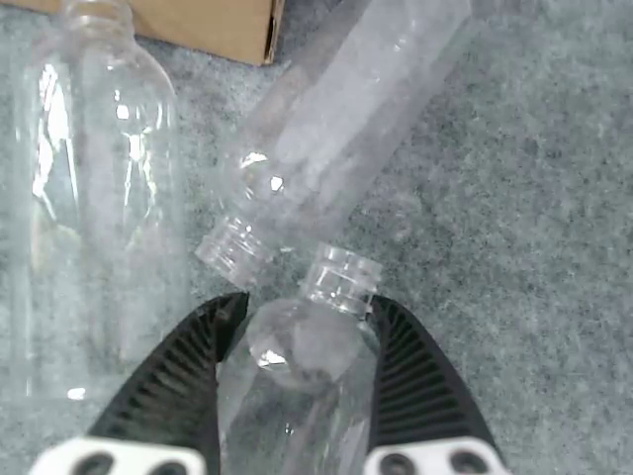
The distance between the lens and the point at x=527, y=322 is 164 millimeters.
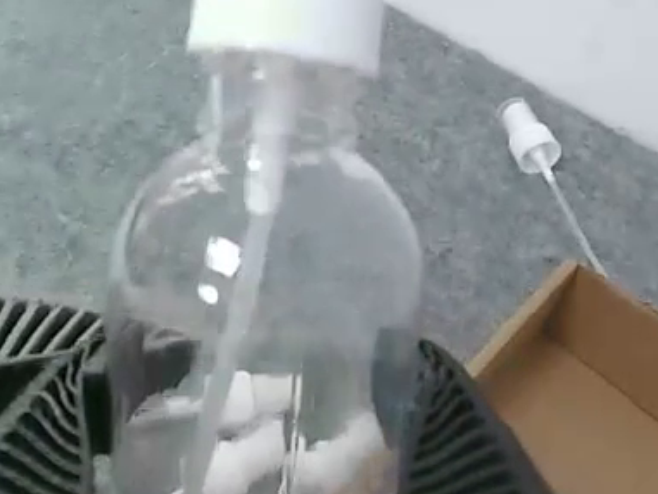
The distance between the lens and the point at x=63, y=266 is 345 millimeters.
